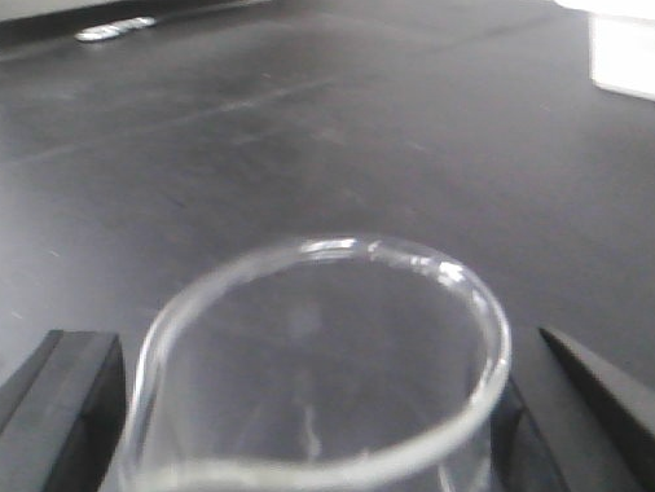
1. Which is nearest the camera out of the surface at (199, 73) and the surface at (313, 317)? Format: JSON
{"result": "surface at (313, 317)"}
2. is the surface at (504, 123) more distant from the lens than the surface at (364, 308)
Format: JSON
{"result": true}
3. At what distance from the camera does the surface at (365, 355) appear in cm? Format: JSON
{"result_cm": 21}
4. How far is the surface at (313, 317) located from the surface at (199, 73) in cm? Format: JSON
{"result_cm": 39}
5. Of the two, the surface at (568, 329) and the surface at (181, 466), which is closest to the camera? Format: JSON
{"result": "surface at (181, 466)"}
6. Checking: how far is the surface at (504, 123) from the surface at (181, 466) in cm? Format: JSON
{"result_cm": 29}
